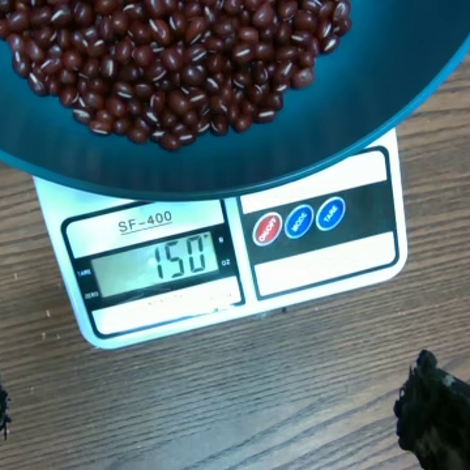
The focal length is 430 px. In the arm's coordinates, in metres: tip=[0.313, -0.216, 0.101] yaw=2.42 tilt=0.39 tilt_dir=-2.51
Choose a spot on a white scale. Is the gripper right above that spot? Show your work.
White scale: pixel (176, 266)
Where the gripper would land: (191, 295)
Gap right in the picture ~ -0.007 m
Gap up in the picture ~ 0.012 m
Picture right, in the arm's axes = (cos(yaw), sin(yaw)) = (cos(2.42), sin(2.42)) = (-0.751, 0.661)
Picture up, in the arm's axes = (-sin(yaw), cos(yaw)) = (-0.661, -0.751)
Move = gap right * picture right + gap up * picture up = -0.007 * (-0.751, 0.661) + 0.012 * (-0.661, -0.751) = (-0.003, -0.014) m
New position = tip + move = (0.313, -0.216) + (-0.003, -0.014) = (0.310, -0.230) m
Distance to move = sqrt((-0.003)**2 + (-0.014)**2) = 0.014 m
Lined up (within 0.02 m)? 0.014 < 0.02, so yes
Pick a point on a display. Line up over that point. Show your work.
Display: pixel (139, 268)
Where the gripper would land: (191, 295)
Gap right in the picture ~ -0.023 m
Gap up in the picture ~ 0.012 m
Picture right, in the arm's axes = (cos(yaw), sin(yaw)) = (cos(2.42), sin(2.42)) = (-0.751, 0.661)
Picture up, in the arm's axes = (-sin(yaw), cos(yaw)) = (-0.661, -0.751)
Move = gap right * picture right + gap up * picture up = -0.023 * (-0.751, 0.661) + 0.012 * (-0.661, -0.751) = (0.009, -0.024) m
New position = tip + move = (0.313, -0.216) + (0.009, -0.024) = (0.322, -0.240) m
Distance to move = sqrt(0.009**2 + (-0.024)**2) = 0.026 m
Lined up already (within 0.02 m)? 0.026 >= 0.02, so no
